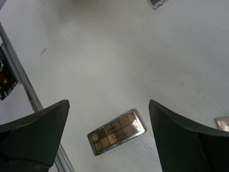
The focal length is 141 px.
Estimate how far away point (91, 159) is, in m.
0.32
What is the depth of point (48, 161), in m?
0.11
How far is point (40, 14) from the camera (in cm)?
49.6
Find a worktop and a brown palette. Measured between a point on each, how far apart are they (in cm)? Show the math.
Worktop: pixel (107, 53), depth ≈ 34.6 cm
Brown palette: pixel (116, 132), depth ≈ 30.0 cm
Difference in the image plane ≈ 18.1 cm
Depth difference = 34.6 − 30.0 = 4.6 cm
Total distance = √(difference in the image plane² + depth difference²) = √(18.1² + 4.6²) = 18.7 cm
